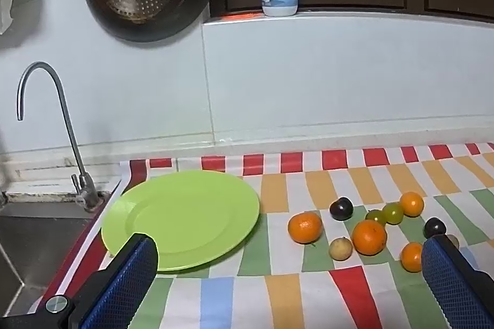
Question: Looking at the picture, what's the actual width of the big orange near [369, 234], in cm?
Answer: Around 3.9 cm

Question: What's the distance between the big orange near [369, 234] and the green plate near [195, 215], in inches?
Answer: Around 9.1 in

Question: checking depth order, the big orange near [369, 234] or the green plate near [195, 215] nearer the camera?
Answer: The big orange

